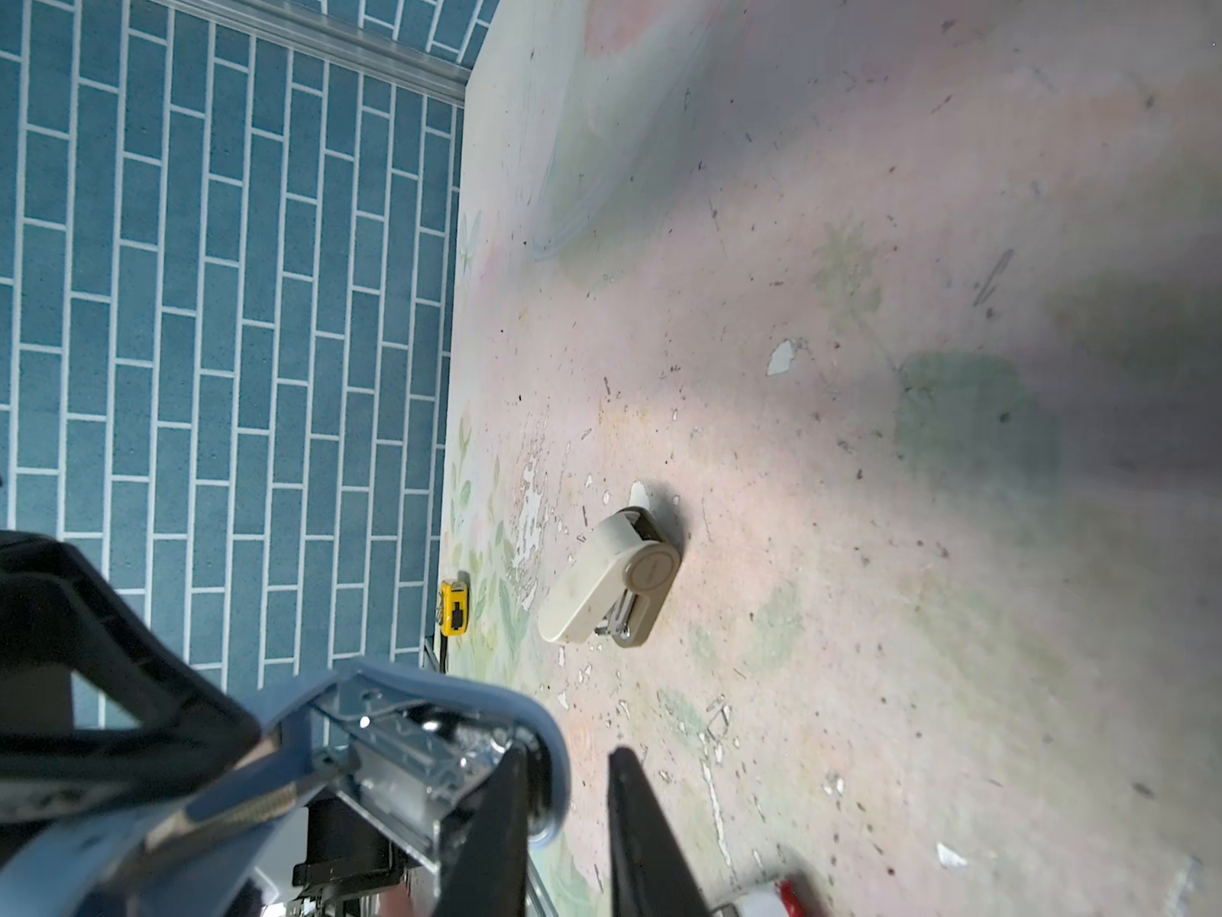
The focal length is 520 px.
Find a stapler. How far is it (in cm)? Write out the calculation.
Position in the image: (607, 597)
Opposite edges: (587, 639), (645, 509)
Size in the image = sqrt((645 - 587)^2 + (639 - 509)^2) = 142 px
Physical size ≈ 6.0 cm
Distance = focal length * physical size / size in the image = 520 * 6.0 / 142 = 22.0 cm
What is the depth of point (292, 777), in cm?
9.5
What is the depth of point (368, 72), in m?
0.678
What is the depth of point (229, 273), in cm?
62.8
